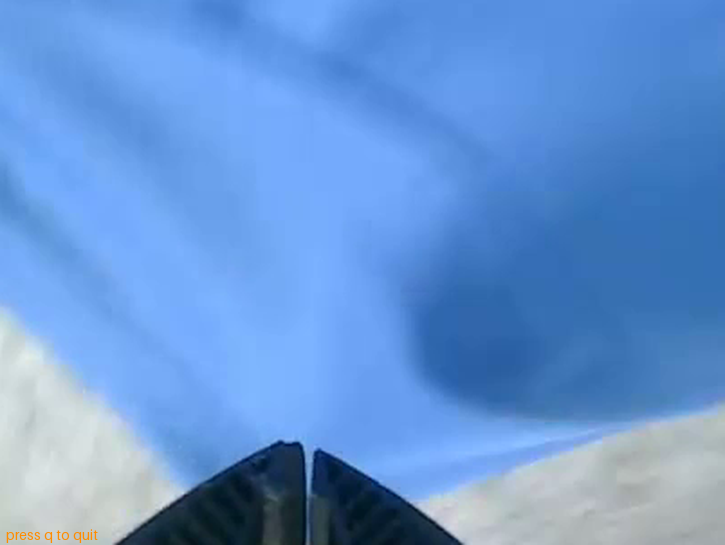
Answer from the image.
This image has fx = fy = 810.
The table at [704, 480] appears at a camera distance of 6.3 inches.
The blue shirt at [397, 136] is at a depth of 4.9 inches.
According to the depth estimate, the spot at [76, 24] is 4.8 inches from the camera.
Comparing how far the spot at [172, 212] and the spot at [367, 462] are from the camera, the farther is the spot at [367, 462].
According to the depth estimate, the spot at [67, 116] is 5.2 inches from the camera.
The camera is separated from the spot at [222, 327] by 6.1 inches.
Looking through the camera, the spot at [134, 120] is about 5.1 inches away.
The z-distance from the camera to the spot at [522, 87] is 4.6 inches.
